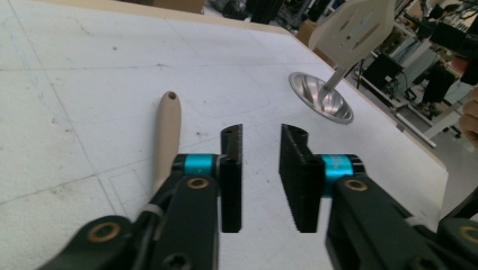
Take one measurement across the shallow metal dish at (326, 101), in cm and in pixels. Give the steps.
True span: about 14.6 cm
Opposite edges: (291, 74), (352, 121)
Apparent span = sqrt((352 - 291)^2 + (121 - 74)^2) = 77 px
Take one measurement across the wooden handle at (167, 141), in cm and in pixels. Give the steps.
True span: about 1.9 cm
Opposite edges: (156, 141), (178, 142)
Apparent span = sqrt((178 - 156)^2 + (142 - 141)^2) = 22 px
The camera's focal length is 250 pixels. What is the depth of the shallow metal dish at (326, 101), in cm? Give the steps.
Depth = focal length * true span / apparent span = 250 * 14.6 / 77 = 47.4 cm
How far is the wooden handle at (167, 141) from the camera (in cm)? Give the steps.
Depth = focal length * true span / apparent span = 250 * 1.9 / 22 = 21.6 cm
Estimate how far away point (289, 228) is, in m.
0.23
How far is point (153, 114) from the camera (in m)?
0.25
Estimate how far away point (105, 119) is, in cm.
21.8
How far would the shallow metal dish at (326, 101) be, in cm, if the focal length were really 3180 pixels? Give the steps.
Depth = focal length * true span / apparent span = 3180 * 14.6 / 77 = 603.0 cm
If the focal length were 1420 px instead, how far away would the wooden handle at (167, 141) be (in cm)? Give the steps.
Depth = focal length * true span / apparent span = 1420 * 1.9 / 22 = 122.6 cm
